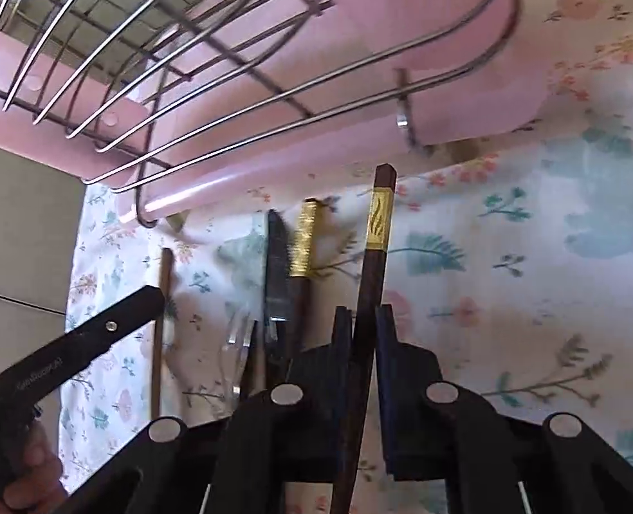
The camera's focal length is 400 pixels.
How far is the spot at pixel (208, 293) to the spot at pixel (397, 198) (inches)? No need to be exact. 5 in
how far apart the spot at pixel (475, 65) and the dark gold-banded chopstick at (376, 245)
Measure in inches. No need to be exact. 3 in
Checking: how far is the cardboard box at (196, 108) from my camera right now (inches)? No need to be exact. I'd need a view that shows the cardboard box, and this one doesn't.
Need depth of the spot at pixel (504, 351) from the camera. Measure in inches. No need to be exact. 5 in
